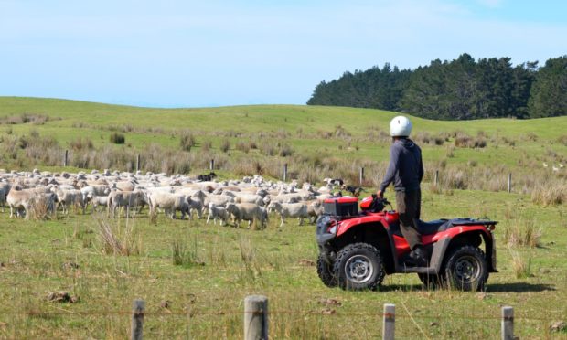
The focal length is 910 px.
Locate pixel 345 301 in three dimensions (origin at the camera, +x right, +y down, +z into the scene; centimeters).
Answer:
(83, 176, 1218)

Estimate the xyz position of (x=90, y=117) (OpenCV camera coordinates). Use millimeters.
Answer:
(-16469, -4477, 77125)

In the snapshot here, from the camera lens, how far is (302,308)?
428 inches

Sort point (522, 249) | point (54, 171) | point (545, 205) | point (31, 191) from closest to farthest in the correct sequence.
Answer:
1. point (522, 249)
2. point (31, 191)
3. point (545, 205)
4. point (54, 171)

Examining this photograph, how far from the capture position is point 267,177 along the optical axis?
4134 cm

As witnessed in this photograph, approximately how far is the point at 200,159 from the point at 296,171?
16.5 feet

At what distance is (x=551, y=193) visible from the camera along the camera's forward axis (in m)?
32.4

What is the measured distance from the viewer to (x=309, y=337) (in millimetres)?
9531

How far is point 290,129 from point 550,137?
22936 mm

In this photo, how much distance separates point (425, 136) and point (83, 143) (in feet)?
95.3

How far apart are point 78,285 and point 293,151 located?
39524 millimetres

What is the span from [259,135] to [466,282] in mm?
52812

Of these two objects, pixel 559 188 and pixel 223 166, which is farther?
pixel 223 166

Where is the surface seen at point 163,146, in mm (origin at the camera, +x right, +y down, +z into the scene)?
(-6576, -1275, 49531)

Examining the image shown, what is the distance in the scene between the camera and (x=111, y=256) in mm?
15914

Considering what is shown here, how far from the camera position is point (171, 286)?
12883 mm

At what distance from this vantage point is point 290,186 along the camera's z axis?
32000 millimetres

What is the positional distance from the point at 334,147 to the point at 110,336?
47.7m

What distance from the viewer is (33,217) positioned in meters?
22.9

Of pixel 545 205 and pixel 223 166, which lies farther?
pixel 223 166

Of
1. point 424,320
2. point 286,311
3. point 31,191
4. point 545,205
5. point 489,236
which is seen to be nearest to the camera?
point 286,311

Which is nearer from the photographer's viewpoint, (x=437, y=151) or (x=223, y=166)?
(x=223, y=166)

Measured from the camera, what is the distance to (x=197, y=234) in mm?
21688
